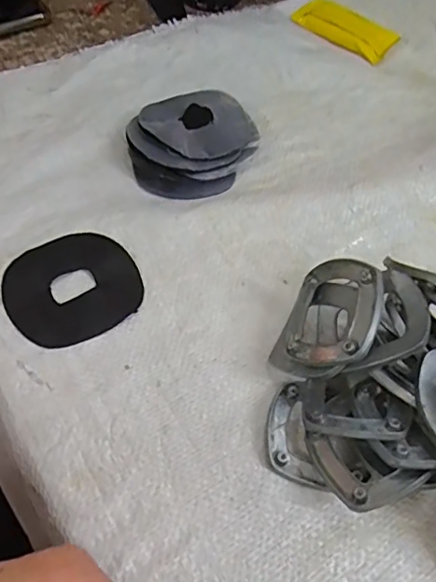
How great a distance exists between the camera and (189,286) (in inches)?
13.59

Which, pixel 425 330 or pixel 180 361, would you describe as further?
pixel 180 361

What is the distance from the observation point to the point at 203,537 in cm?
26.1

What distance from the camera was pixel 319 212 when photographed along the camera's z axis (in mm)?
376

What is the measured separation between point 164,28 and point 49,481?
1.372ft

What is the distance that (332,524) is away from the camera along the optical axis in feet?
0.88

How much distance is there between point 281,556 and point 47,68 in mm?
427

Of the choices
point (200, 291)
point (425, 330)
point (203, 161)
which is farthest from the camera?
point (203, 161)

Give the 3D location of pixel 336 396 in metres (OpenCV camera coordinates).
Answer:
(0.066, 0.058, 0.292)

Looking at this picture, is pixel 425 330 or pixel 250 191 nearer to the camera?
pixel 425 330

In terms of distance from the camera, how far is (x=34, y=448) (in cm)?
28.1

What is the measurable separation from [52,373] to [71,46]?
0.34 m

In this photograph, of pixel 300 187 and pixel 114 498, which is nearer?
pixel 114 498

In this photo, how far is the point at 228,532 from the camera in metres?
0.26

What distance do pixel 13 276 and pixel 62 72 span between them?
0.731 ft

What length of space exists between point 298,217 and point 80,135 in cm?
18.5

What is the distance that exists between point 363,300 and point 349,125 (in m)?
0.23

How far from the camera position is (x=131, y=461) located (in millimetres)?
280

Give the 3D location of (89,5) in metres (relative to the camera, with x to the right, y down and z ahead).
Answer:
(-0.130, -0.288, 0.533)

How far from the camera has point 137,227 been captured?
0.37 meters

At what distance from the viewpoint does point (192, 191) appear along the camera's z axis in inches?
15.29

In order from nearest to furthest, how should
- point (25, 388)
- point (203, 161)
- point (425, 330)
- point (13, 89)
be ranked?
point (425, 330) → point (25, 388) → point (203, 161) → point (13, 89)

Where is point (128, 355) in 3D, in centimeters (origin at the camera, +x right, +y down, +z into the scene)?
(-5.3, 3.8, 31.2)
